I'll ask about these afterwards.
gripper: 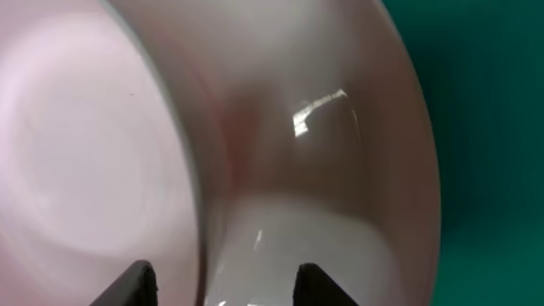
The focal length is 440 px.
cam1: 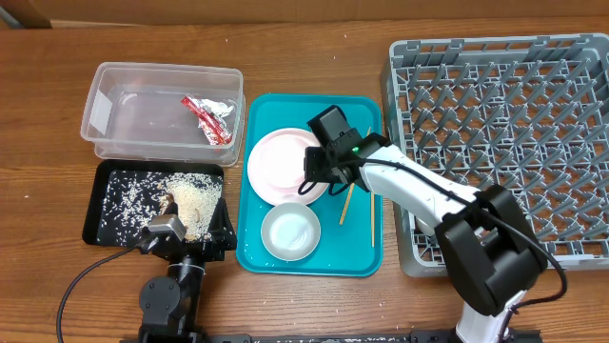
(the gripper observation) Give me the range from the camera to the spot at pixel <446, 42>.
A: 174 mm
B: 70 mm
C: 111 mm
C
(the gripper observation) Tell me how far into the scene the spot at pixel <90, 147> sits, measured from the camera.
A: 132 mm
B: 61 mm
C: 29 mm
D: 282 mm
A
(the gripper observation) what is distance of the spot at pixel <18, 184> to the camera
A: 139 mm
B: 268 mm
A
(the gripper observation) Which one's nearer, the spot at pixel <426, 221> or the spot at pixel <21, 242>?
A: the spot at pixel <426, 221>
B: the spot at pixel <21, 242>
A
